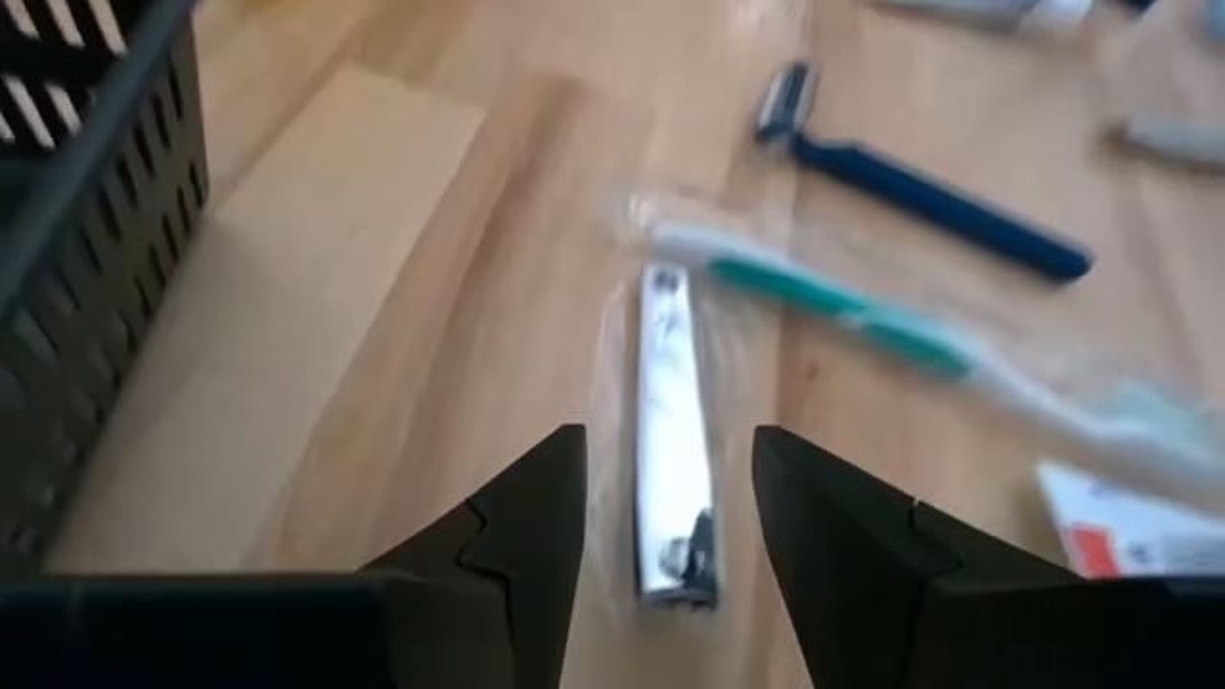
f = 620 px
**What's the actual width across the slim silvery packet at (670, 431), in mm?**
16 millimetres

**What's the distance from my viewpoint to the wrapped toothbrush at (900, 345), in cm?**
16.5 centimetres

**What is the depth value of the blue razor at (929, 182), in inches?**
7.7 inches

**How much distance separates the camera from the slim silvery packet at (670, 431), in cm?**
13.3 centimetres

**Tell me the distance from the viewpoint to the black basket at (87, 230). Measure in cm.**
8.8 centimetres

